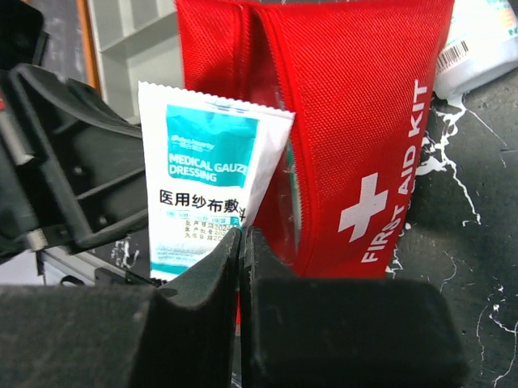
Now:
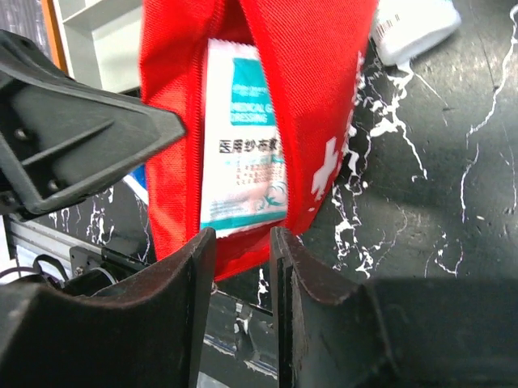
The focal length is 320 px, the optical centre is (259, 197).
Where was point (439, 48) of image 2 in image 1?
[498, 82]
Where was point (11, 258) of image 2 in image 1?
[39, 274]
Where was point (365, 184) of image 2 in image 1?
[408, 226]
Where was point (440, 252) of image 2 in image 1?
[496, 307]
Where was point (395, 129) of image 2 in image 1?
[443, 168]
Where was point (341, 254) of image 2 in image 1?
hidden
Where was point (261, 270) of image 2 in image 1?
hidden
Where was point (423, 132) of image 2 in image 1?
[477, 173]
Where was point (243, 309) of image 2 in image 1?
hidden
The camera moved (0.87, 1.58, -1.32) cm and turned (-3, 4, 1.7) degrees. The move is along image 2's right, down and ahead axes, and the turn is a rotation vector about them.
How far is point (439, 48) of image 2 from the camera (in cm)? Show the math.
In image 1: (498, 82)
Lens distortion: small
With the camera's turn undone = (498, 82) rotated by (3, -4, -1.7) degrees = (466, 62)
Shift in x = 466 - 439 = 27 px
Pixels from centre = 466 - 259 = 207 px
Depth = (focal length · move right - pixels from centre · move ahead) / shift = (320 · 0.87 - 207 · (-1.32)) / 27 = (278.4 - (-273.24)) / 27 = 551.64 / 27 = 20.4 cm
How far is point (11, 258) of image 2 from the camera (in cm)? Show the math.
In image 1: (39, 274)
Lens distortion: small
With the camera's turn undone = (39, 274) rotated by (3, -4, -1.7) degrees = (10, 267)
Shift in y = 267 - 258 = 9 px, too small to triangulate
Estimated depth ≈ 61.5 cm
